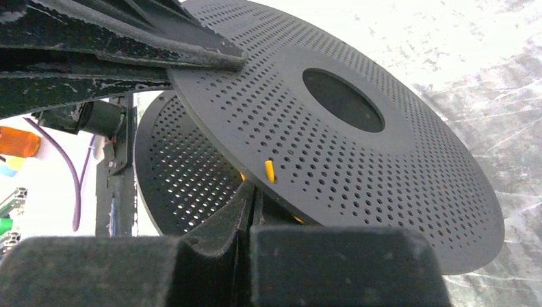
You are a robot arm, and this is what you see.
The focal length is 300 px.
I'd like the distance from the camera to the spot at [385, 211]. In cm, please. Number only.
10.9
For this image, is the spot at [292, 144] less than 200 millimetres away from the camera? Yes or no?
yes
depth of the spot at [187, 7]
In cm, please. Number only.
14.8
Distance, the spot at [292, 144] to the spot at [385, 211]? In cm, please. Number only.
4.2
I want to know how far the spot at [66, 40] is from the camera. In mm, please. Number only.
79
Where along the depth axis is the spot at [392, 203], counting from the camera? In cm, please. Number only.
11.4
